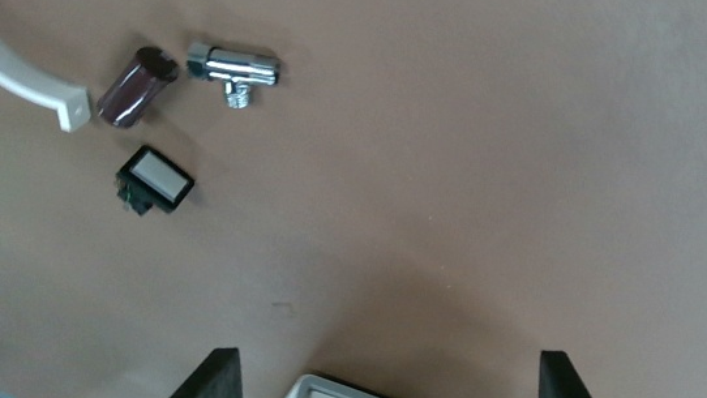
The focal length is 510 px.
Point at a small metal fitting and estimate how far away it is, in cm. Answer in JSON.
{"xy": [241, 71], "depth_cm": 33.5}
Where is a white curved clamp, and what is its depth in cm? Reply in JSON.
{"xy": [24, 80], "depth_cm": 35.9}
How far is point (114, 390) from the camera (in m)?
0.662
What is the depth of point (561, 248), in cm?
42.8
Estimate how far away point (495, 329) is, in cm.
50.4
